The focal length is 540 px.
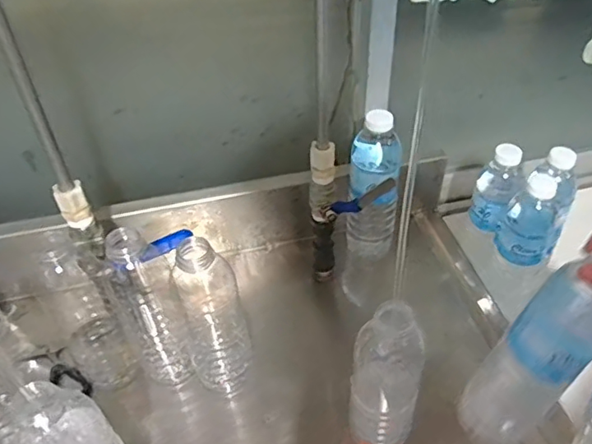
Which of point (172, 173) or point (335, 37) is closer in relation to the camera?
point (335, 37)

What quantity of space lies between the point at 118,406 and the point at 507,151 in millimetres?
533

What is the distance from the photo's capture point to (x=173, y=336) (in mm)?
598

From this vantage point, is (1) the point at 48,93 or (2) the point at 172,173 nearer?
(1) the point at 48,93

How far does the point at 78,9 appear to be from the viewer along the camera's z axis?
2.538 feet

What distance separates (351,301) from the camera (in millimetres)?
781

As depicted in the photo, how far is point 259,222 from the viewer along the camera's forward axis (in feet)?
2.368

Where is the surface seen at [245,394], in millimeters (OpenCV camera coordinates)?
(-55, 191, 609)

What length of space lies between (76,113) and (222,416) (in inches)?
15.47

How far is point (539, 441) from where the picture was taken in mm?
537

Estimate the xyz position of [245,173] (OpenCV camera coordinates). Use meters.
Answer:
(-0.069, -0.067, 0.771)

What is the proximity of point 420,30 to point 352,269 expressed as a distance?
33.7 cm

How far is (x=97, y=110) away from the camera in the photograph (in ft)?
2.210

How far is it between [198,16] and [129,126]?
236 millimetres

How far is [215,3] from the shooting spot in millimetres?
823

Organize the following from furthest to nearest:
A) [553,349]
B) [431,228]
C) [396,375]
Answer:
[431,228], [396,375], [553,349]

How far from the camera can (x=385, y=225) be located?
710 mm

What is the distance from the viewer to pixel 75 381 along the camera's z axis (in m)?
0.621

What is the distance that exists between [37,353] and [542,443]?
1.831 ft

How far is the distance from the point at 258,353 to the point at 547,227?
362 mm

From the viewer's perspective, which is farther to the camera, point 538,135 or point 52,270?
point 538,135

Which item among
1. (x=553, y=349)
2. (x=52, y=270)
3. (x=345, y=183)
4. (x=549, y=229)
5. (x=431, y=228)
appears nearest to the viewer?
(x=553, y=349)

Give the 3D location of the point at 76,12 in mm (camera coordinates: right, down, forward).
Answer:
(-292, -282, 774)
